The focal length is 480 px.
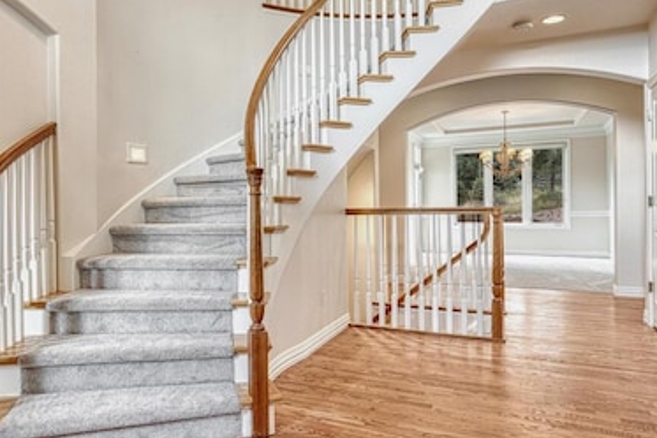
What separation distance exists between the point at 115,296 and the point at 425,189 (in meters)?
9.97

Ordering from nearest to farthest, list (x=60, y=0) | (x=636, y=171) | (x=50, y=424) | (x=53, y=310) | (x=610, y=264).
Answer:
(x=50, y=424)
(x=53, y=310)
(x=60, y=0)
(x=636, y=171)
(x=610, y=264)

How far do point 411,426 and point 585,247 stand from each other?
31.4ft

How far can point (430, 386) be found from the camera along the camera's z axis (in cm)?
305

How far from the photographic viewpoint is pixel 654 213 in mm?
4429

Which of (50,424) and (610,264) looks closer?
(50,424)

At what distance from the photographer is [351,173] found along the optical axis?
7372 millimetres

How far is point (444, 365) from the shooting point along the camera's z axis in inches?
136

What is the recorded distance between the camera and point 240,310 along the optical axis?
8.21ft

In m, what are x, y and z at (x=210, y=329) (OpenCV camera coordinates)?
(-0.65, 0.60, 2.53)

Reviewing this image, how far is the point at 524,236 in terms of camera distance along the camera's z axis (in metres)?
11.3

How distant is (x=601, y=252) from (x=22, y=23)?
35.8 ft

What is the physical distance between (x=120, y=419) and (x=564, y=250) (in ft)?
34.9

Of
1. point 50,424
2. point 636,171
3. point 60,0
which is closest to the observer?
point 50,424

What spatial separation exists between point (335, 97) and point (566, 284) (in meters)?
5.03

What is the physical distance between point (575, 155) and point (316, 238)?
8.90 m

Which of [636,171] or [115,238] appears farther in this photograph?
[636,171]

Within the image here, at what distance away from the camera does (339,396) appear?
9.23 ft

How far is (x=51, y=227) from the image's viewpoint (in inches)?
108

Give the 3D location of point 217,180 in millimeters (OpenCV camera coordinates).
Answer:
(-849, -290, 3533)

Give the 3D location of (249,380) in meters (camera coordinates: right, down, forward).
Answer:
(-0.40, 0.79, 2.32)

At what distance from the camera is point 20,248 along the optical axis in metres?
2.37
